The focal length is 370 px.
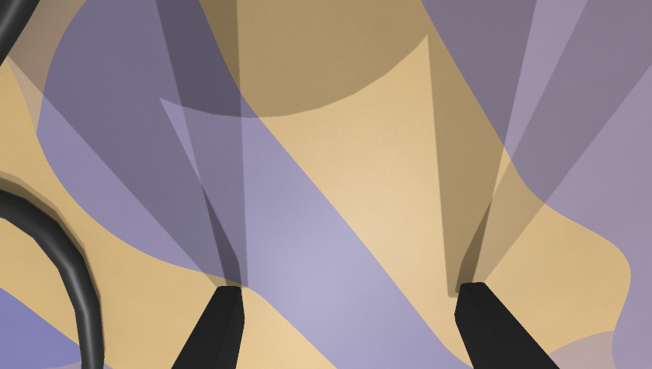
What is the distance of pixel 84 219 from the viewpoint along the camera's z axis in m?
0.103

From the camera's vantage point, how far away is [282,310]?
0.394 feet

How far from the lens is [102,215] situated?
10.2 centimetres

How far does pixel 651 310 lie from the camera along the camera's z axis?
0.120 meters

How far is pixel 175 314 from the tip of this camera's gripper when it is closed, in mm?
59

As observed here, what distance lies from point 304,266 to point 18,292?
0.302ft

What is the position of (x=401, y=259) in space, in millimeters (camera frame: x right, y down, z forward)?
(23, 23, 110)

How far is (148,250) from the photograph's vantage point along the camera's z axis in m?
0.108

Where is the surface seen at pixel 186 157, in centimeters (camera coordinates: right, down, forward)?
(-3.6, -0.7, 9.3)

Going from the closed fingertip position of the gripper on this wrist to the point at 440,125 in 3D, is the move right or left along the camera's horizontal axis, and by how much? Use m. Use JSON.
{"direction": "right", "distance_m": 0.020}

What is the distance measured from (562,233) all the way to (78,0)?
0.438ft

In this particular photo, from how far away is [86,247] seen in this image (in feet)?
0.353

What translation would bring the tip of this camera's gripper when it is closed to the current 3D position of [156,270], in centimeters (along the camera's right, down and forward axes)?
(-6.0, -0.9, 0.2)

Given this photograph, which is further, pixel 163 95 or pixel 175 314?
pixel 175 314

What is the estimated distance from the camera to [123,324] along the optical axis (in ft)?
0.406

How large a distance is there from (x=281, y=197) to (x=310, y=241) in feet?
0.054

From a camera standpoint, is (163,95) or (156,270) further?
(156,270)

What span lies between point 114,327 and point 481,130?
0.131 m

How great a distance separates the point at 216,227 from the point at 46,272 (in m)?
0.057

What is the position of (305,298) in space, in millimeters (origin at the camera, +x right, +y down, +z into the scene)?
(-7, 37, 118)

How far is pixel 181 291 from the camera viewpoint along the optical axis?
0.116 meters

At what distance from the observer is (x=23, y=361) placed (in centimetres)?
13.3

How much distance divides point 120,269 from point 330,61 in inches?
3.48
